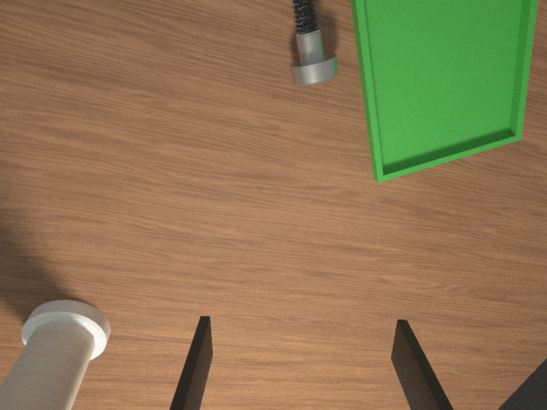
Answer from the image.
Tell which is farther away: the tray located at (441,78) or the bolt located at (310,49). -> tray
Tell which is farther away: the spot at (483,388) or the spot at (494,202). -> spot at (483,388)
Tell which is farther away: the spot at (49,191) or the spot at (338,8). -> spot at (49,191)
